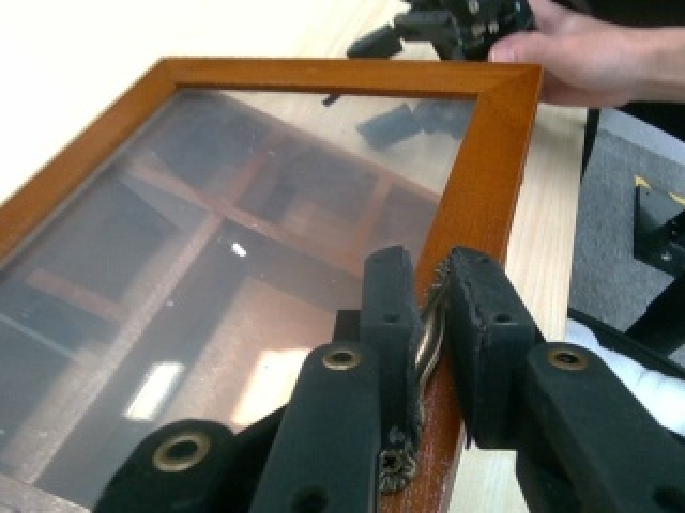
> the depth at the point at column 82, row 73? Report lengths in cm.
32.0 cm
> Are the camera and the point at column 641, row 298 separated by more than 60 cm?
yes
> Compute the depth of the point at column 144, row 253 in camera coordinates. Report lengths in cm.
19.7 cm
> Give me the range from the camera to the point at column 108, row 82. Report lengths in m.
0.321 m
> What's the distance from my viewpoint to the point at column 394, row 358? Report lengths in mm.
78 mm
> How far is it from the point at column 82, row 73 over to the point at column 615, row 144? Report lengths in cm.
178.8 cm
